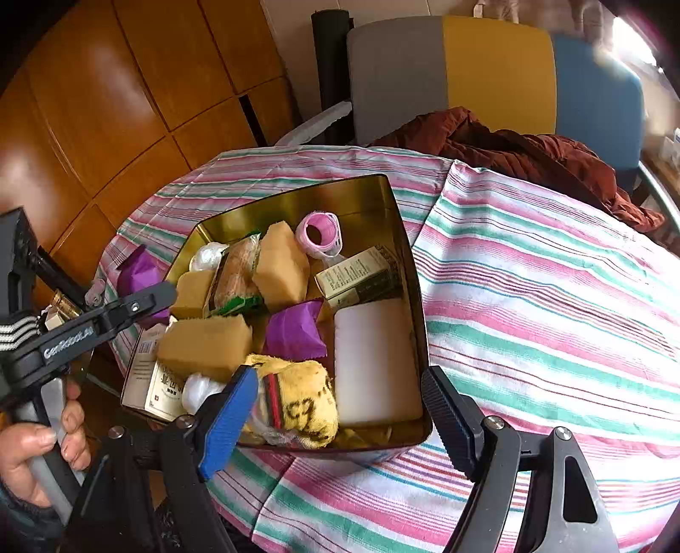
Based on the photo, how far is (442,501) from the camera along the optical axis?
0.127 m

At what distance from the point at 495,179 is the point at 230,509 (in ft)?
1.679

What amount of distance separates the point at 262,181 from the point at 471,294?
0.432 m

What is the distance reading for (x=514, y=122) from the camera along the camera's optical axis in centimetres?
55.0

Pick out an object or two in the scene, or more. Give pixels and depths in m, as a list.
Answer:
- tin (407, 264): 0.202 m
- dark red garment (531, 149): 0.340 m
- pink roller (319, 234): 0.240 m
- yellow sock (301, 395): 0.146 m
- snack pack (236, 272): 0.243 m
- white block (374, 362): 0.179 m

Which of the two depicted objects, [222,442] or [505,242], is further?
[505,242]

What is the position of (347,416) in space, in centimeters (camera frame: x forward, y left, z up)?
(15.8, -0.5, -7.7)

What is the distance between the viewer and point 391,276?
0.222 m

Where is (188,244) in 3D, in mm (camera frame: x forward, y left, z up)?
(312, 206, 74)

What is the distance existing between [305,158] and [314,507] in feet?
1.808

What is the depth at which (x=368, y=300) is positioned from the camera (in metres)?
0.231

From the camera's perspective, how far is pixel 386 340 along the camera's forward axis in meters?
0.188

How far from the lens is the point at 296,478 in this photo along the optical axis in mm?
160

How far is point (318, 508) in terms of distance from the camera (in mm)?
143

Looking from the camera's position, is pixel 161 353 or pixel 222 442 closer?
pixel 222 442

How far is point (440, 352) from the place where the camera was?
0.196 metres

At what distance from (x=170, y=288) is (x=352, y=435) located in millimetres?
168

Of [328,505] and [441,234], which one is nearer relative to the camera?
[328,505]
